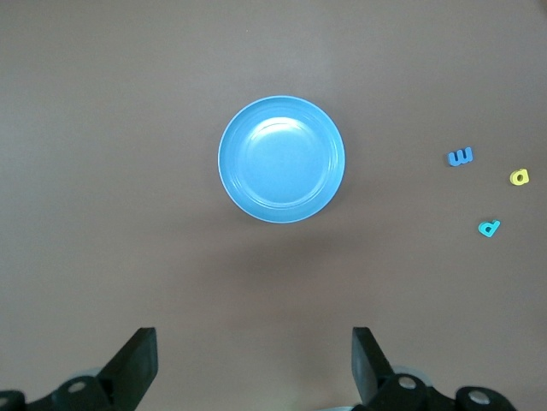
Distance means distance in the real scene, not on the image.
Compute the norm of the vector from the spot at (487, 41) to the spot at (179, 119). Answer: 49.0 centimetres
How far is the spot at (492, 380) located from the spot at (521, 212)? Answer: 33.0 centimetres
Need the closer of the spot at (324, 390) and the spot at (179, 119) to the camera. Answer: the spot at (179, 119)
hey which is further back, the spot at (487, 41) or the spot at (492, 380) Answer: the spot at (492, 380)
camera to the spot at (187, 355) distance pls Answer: 62.1 centimetres
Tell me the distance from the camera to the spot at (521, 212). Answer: 55.9 centimetres
